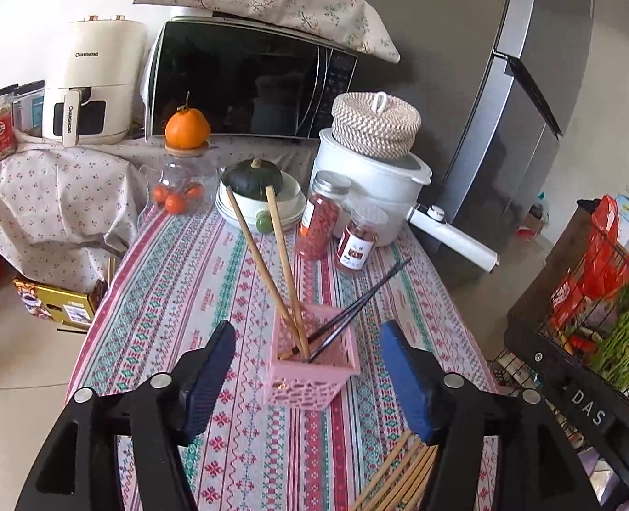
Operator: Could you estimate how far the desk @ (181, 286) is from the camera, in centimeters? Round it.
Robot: 37cm
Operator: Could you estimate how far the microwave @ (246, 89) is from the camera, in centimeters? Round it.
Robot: 51cm
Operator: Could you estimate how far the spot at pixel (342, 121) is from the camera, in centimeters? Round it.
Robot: 43cm
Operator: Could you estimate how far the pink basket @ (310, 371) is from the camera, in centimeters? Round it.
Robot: 23cm
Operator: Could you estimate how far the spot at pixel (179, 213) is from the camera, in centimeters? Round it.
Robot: 49cm
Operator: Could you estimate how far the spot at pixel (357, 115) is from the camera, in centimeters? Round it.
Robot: 41cm
